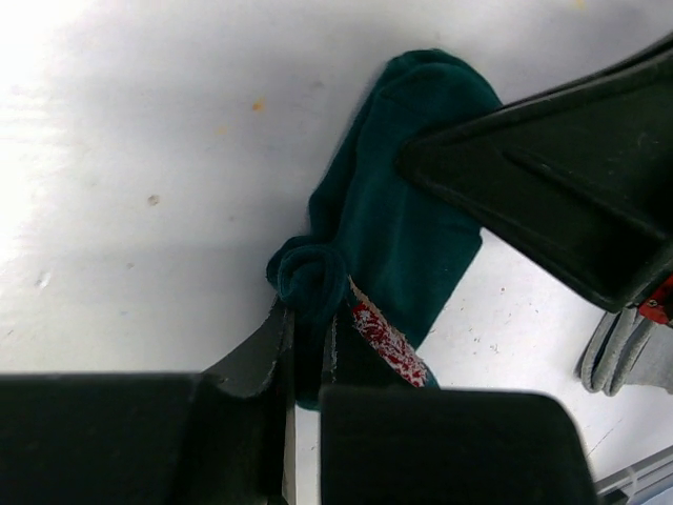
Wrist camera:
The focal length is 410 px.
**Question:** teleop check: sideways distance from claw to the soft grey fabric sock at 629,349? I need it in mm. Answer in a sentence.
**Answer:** The left-right offset of the soft grey fabric sock at 629,349 with respect to the end effector is 216mm right.

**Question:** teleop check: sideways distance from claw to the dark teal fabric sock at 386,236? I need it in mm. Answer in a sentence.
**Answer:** The left-right offset of the dark teal fabric sock at 386,236 with respect to the end effector is 25mm right.

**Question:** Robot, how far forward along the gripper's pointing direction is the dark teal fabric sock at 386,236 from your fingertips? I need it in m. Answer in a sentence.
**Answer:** Along where the gripper points, the separation between its tips and the dark teal fabric sock at 386,236 is 0.022m.

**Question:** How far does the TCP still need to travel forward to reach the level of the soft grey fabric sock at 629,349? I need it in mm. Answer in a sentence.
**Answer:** In the pointing direction, the distance still to close between the jaws and the soft grey fabric sock at 629,349 is 55mm.

